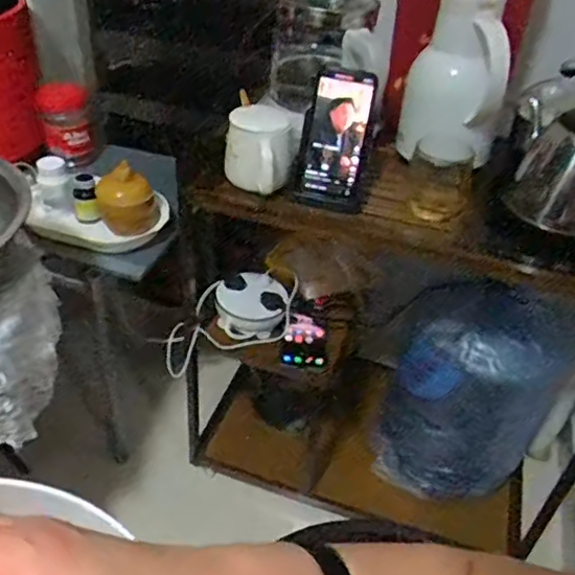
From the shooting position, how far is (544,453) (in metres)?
1.314

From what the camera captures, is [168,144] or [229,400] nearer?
[229,400]

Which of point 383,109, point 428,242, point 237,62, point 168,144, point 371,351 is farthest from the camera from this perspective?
point 168,144

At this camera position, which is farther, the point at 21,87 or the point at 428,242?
the point at 21,87

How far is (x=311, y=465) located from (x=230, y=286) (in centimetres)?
40.7

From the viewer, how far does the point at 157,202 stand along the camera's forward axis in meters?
1.095

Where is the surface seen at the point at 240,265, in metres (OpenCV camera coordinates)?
(-0.082, -0.040, 1.065)

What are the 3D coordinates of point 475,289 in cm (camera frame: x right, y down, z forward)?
(27.0, 0.2, 87.1)

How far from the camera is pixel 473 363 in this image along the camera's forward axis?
1.009 meters

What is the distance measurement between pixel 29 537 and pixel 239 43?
1225mm

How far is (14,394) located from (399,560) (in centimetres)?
53.9

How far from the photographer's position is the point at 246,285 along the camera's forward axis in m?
1.094

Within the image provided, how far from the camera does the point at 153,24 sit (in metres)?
1.406

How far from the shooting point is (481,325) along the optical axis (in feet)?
3.133

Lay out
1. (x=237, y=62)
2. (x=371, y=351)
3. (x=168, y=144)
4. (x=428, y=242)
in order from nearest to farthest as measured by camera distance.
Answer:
(x=428, y=242) → (x=371, y=351) → (x=237, y=62) → (x=168, y=144)

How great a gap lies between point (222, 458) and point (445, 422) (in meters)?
0.454

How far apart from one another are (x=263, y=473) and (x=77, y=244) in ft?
1.924

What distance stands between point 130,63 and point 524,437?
4.056 ft

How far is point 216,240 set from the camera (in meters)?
1.052

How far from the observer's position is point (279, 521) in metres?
1.233

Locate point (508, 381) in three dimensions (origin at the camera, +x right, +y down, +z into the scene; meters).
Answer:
(0.370, 0.156, 1.012)

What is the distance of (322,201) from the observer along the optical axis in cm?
85.1

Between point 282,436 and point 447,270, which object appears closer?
point 447,270
